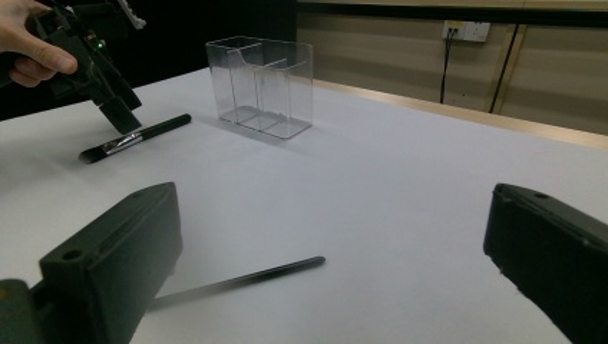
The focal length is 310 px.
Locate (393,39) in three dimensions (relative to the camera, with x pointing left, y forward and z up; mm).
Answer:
(-421, 1449, 617)

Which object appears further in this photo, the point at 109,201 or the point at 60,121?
the point at 60,121

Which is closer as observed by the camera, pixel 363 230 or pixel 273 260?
pixel 273 260

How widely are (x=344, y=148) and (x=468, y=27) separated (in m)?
1.220

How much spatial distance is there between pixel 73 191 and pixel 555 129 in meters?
0.586

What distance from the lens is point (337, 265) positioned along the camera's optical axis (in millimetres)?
214

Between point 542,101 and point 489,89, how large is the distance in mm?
197

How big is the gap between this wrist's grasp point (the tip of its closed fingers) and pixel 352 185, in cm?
18.5

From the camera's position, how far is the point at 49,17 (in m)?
0.288

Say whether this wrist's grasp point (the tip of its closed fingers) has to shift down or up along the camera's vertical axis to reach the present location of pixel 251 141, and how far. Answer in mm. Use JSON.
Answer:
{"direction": "up", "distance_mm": 43}

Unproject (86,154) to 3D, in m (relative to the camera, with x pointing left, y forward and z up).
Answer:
(0.238, 0.339, 0.019)

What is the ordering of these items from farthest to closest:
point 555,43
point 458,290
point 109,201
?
point 555,43
point 109,201
point 458,290

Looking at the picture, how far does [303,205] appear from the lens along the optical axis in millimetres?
270

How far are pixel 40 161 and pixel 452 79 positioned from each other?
1474 mm

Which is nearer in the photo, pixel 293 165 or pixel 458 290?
pixel 458 290

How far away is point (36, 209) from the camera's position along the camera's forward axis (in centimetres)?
27.5

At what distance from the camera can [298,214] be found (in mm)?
260

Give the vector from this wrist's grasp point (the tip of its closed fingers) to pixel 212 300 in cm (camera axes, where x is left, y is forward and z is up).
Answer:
(6.5, 8.1, -7.4)

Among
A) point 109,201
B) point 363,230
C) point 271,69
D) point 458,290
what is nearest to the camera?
point 458,290

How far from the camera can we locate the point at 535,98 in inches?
49.36

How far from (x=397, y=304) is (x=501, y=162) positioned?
21.8cm

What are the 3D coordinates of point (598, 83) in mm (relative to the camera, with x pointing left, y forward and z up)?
(-1070, 1124, 318)

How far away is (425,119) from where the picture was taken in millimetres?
415

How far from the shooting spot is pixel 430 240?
231mm

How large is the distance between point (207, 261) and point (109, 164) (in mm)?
199

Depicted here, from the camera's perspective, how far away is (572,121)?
1216mm

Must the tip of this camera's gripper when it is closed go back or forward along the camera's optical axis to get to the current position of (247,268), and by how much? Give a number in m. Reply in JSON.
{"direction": "forward", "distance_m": 0.101}
